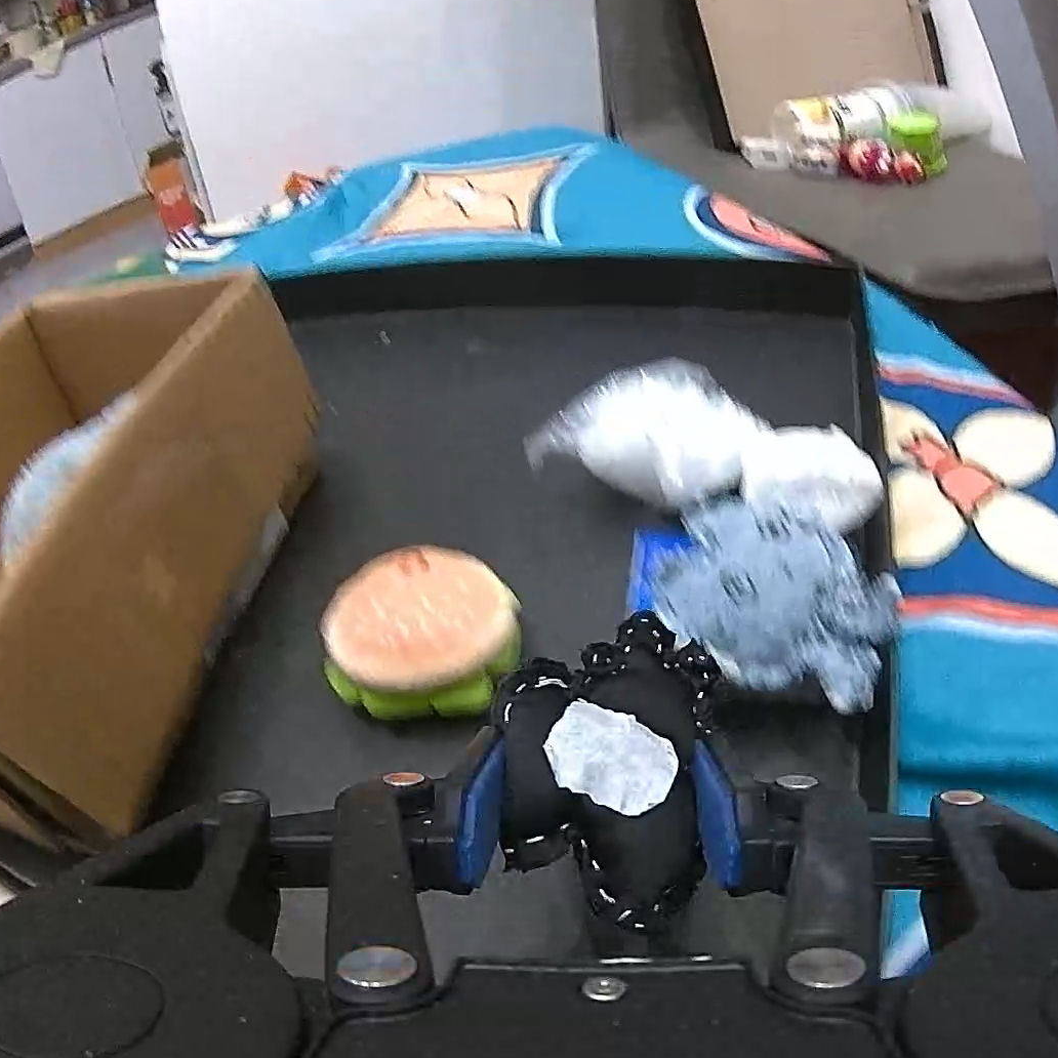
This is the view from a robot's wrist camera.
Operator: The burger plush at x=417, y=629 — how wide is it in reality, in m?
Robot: 0.062 m, roughly.
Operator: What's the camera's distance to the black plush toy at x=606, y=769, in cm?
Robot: I'd estimate 12.2 cm.
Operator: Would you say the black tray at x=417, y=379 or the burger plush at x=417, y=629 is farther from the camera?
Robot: The black tray, it's more distant.
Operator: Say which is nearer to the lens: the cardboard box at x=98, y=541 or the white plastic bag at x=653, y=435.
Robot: That would be the cardboard box.
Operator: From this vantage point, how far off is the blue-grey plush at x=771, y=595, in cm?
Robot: Estimated at 20.2 cm.
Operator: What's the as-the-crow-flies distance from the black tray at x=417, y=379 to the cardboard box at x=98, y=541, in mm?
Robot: Best guess: 197 mm.
